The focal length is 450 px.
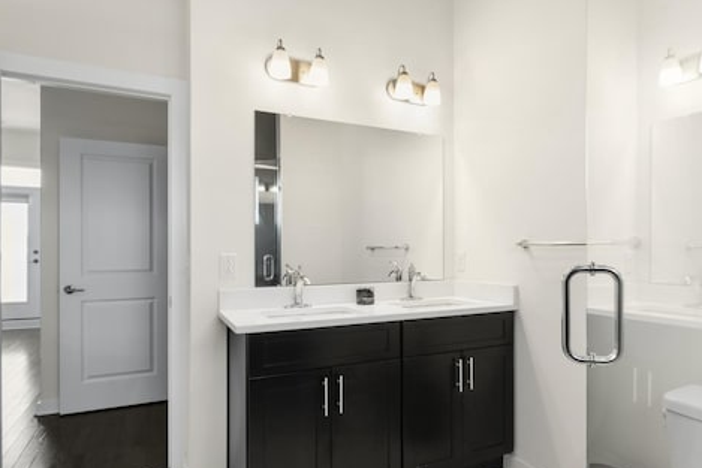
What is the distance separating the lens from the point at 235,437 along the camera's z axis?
2018mm

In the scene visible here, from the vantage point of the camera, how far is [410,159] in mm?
2800

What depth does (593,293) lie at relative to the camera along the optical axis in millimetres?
1425

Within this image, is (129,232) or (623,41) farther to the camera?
(129,232)

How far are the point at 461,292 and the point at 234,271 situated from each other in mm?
1361

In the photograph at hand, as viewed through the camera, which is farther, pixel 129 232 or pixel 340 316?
pixel 129 232

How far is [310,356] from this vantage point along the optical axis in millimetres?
1883

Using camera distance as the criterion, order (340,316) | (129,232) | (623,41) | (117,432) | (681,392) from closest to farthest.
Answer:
(681,392)
(623,41)
(340,316)
(117,432)
(129,232)

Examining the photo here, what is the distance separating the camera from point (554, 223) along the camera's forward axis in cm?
213

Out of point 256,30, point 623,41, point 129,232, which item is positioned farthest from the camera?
point 129,232

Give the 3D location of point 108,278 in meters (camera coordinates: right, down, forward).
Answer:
(-1.83, 0.35, 3.58)

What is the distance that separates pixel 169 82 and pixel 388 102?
1205 millimetres

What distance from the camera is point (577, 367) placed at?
77.9 inches

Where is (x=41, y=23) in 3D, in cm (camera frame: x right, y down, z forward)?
(-146, -100, 233)

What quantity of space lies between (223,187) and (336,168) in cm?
64

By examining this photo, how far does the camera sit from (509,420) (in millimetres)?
2303

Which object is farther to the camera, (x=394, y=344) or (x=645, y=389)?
(x=394, y=344)

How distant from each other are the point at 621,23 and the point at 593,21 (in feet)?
0.70

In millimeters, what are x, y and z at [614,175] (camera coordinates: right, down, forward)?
(803, -177, 1299)

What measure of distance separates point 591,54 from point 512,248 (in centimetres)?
113

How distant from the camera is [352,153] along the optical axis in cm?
265

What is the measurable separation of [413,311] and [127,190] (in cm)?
269

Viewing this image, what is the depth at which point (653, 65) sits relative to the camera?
44.0 inches
